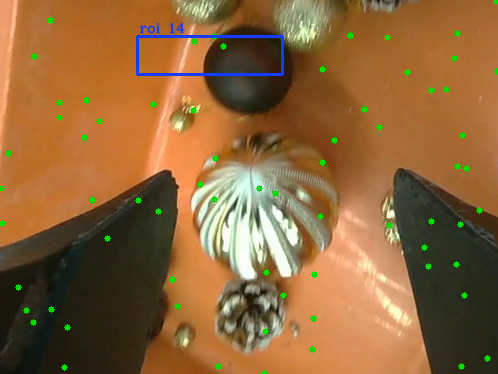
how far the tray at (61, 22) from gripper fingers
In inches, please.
5.3 in

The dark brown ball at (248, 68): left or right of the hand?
Left

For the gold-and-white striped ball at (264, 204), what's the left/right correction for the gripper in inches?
0.4 in to the left

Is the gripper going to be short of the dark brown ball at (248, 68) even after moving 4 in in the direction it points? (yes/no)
No

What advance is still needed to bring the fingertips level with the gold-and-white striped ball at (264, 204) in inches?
0.7 in

